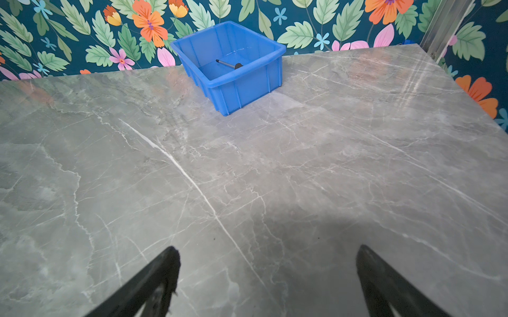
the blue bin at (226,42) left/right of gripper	left
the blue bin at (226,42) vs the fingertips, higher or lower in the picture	higher
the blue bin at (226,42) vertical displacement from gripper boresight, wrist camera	up by 11.5 cm
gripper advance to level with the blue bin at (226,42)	39.3 cm
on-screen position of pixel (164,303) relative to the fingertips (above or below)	below
